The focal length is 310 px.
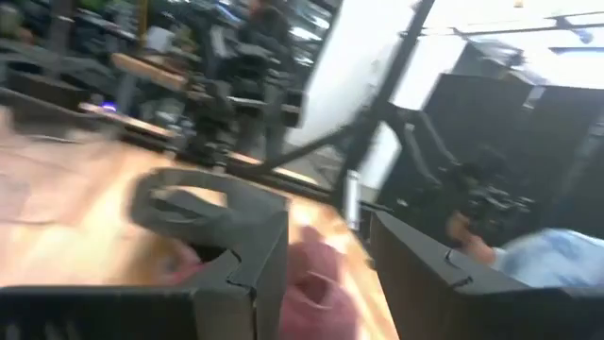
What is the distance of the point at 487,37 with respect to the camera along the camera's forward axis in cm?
368.5

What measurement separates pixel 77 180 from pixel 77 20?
4.84 metres

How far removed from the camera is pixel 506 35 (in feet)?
11.89

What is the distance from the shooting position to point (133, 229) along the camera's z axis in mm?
392

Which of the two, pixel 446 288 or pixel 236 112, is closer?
pixel 446 288

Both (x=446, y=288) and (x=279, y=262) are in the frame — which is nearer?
(x=446, y=288)

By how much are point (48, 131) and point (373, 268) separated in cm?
60.3

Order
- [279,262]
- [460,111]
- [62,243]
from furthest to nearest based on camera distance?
[460,111], [62,243], [279,262]

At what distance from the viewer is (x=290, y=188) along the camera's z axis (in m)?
0.77

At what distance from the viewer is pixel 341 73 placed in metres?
4.35

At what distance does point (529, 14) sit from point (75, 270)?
4.53 metres

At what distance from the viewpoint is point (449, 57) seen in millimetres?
3816

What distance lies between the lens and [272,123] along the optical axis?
1.642 ft

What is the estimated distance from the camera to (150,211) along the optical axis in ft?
0.90

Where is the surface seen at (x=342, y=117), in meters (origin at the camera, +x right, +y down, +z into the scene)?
(0.565, -0.823, 4.542)

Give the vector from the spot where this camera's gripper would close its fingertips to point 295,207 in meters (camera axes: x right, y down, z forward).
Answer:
(-0.029, 0.059, 0.587)

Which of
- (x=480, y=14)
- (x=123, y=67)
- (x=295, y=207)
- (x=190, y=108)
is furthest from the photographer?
(x=480, y=14)

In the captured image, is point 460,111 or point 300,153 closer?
point 300,153

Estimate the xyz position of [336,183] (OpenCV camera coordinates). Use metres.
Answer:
(0.085, 0.028, 0.806)

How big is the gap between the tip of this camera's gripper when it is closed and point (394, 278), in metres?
0.03

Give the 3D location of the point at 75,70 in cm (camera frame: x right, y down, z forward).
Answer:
(-310.6, -139.9, 411.8)

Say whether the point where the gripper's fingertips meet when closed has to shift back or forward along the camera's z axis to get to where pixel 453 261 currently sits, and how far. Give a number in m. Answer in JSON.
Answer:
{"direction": "back", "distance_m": 0.041}

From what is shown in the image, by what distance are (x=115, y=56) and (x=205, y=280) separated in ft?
6.70

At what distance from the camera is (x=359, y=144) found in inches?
30.20

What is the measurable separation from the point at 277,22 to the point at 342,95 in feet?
13.24

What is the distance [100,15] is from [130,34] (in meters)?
0.46

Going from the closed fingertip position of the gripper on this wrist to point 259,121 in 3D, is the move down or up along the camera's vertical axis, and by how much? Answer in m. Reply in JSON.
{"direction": "up", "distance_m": 0.100}
